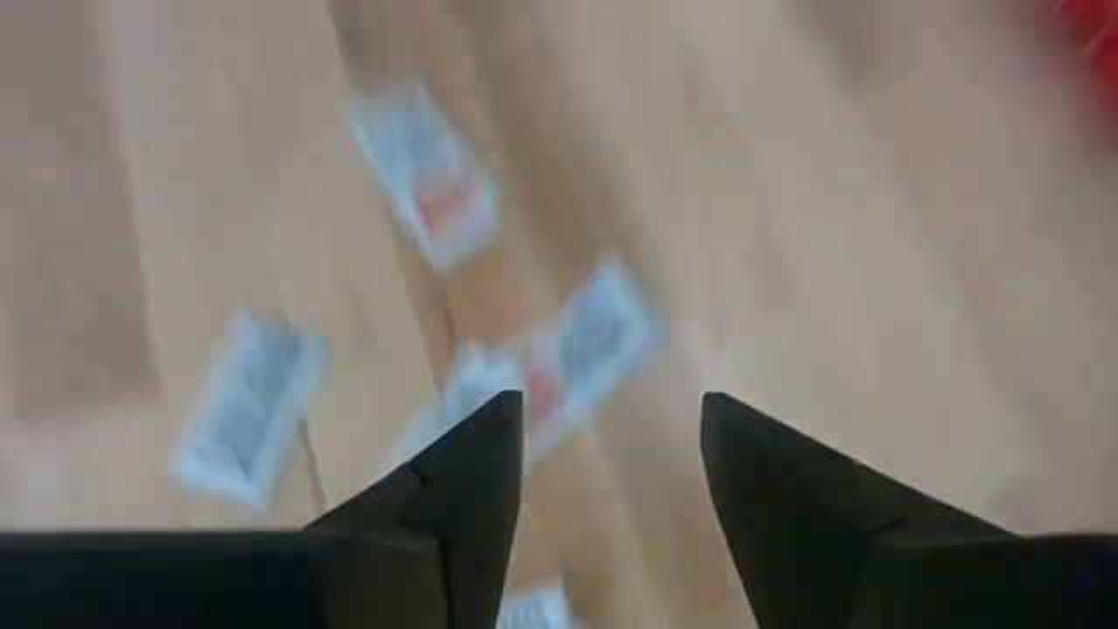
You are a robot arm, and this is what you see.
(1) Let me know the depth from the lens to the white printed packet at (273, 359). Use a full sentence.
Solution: The white printed packet at (273, 359) is at a depth of 18.9 cm.
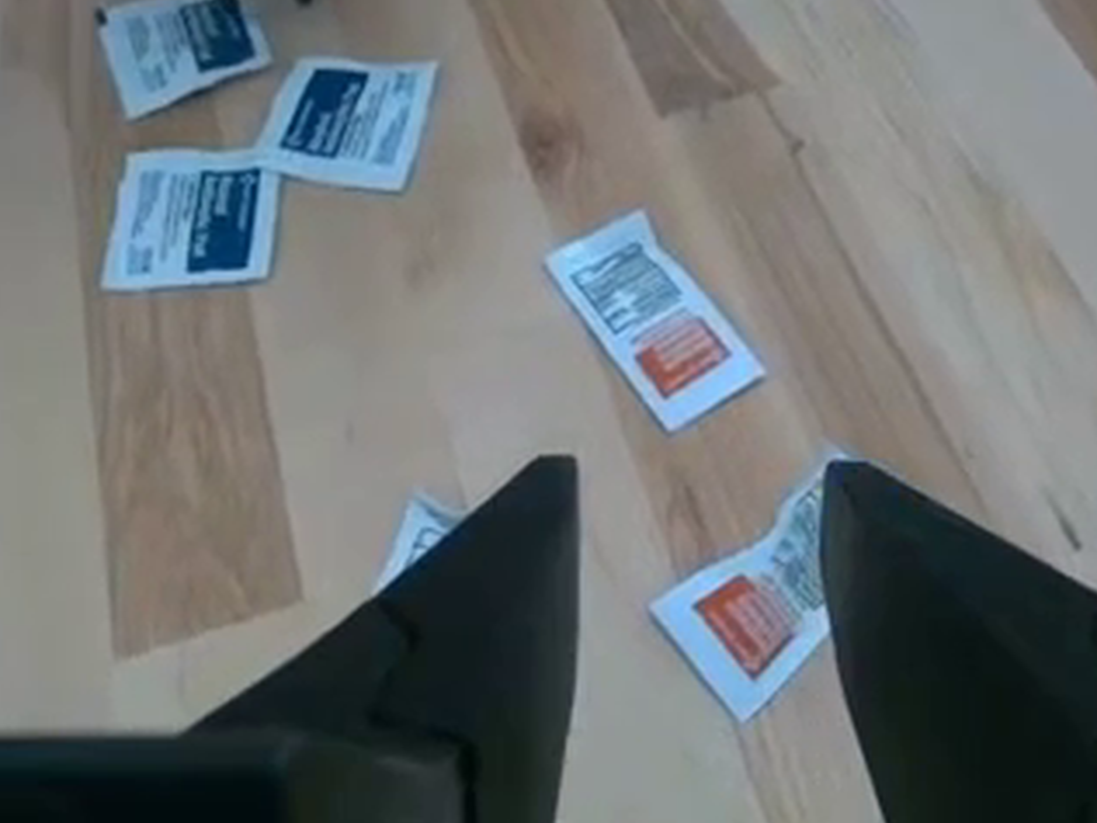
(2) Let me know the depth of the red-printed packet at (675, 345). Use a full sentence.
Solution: The red-printed packet at (675, 345) is at a depth of 30.1 cm.
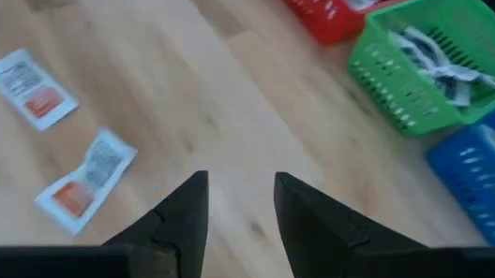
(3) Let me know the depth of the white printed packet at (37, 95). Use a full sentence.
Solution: The white printed packet at (37, 95) is at a depth of 21.0 cm.
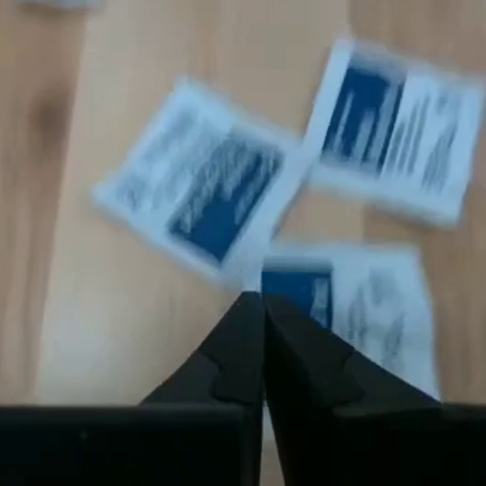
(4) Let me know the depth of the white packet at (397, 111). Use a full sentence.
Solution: The white packet at (397, 111) is at a depth of 13.6 cm.
